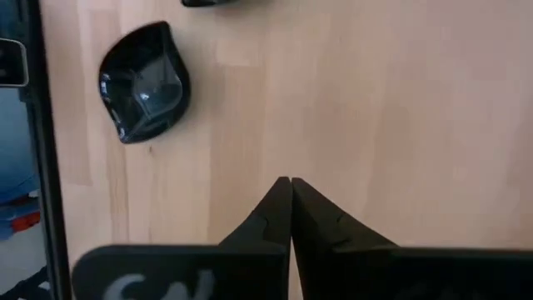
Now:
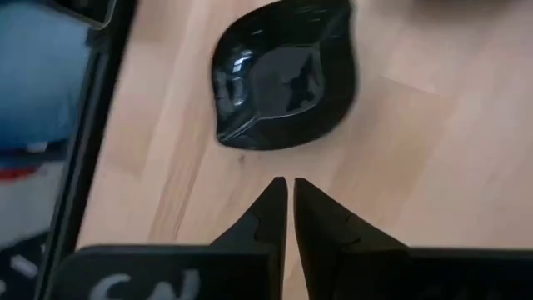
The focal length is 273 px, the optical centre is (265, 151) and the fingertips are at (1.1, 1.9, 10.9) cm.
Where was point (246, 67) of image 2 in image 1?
[127, 84]
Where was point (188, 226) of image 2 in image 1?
[134, 214]
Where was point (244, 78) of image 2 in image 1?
[129, 93]
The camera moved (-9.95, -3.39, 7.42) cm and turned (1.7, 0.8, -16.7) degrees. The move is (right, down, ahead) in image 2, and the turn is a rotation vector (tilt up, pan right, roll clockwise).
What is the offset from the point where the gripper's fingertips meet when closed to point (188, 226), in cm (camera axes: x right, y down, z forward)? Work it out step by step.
Same point in image 1: (134, 214)
Lens distortion: small
With the camera's turn undone = (134, 214) rotated by (-1.7, -0.8, 16.7) degrees = (115, 181)
Disparity in x = 115 - 188 = -73 px
Pixels from centre = 115 - 265 = -150 px
Depth = (focal length * move right - pixels from centre * move ahead) / disparity = (273 * (-9.95) - (-150) * 7.42) / (-73) = (-2716.35 - (-1113)) / (-73) = -1603.35 / (-73) = 22.0 cm
Right of the camera = (x - centre x) * depth / focal length = (188 - 265) * 22.0 / 273 = -6.2 cm
Down from the camera = (y - centre y) * depth / focal length = (226 - 151) * 22.0 / 273 = 6.0 cm
Offset = (right, down, depth) - fingertips = (-6.2, 6.0, 22.0) - (1.1, 1.9, 10.9) = (-7.3, 4.1, 11.1) cm
Would the fingertips close on that exact spot? no
